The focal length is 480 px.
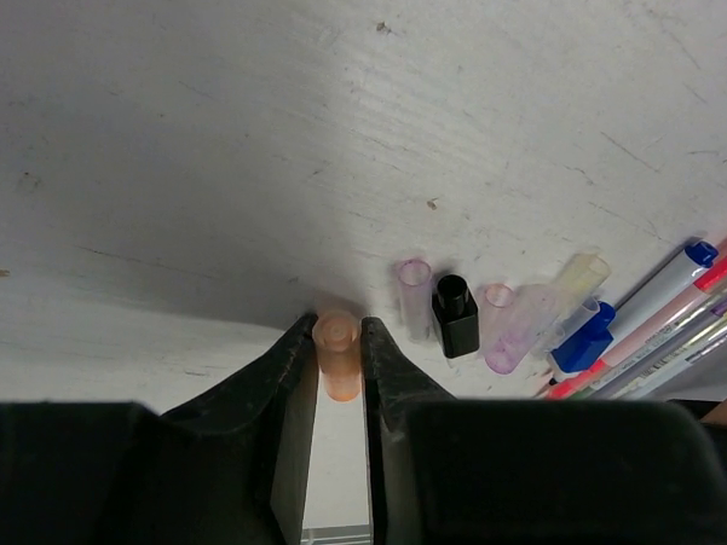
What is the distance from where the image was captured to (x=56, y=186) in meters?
0.10

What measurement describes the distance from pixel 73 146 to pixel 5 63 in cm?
1.7

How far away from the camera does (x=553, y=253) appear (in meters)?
0.15

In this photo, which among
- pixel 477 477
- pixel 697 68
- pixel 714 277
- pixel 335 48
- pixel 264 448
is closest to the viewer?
pixel 477 477

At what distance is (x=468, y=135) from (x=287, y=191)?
43 millimetres

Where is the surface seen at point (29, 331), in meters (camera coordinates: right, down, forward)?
(-0.089, 0.016, 0.124)

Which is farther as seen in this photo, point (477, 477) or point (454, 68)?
point (454, 68)

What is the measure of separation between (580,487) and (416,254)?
106mm

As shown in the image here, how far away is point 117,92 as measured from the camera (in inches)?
3.31

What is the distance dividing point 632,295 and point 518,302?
0.174ft

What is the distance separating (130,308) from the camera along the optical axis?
12.6 centimetres

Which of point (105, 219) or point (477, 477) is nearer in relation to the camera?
point (477, 477)

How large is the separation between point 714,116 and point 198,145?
127 mm

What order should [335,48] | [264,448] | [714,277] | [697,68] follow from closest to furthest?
[264,448], [335,48], [697,68], [714,277]

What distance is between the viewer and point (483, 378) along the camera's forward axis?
207 millimetres

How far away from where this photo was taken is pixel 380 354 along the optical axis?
10.6 cm

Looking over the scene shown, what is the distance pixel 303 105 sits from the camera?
94 millimetres

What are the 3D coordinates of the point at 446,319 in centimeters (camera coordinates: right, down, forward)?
(2.5, 1.4, 14.6)

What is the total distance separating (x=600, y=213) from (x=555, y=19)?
66 mm

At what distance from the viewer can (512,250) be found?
14.4 cm

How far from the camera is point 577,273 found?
16.1 cm

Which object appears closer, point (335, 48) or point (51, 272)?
point (335, 48)

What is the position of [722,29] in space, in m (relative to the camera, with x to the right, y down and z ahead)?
(0.078, -0.053, 0.103)
